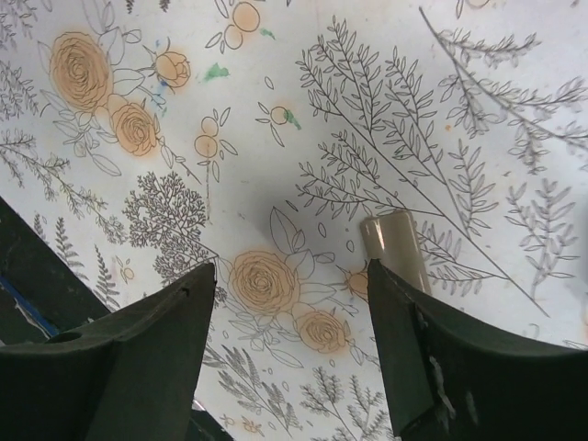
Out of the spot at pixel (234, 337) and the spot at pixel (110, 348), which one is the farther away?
spot at pixel (234, 337)
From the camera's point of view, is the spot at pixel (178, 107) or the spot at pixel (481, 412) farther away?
spot at pixel (178, 107)
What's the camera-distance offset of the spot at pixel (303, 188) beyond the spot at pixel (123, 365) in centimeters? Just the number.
10.2
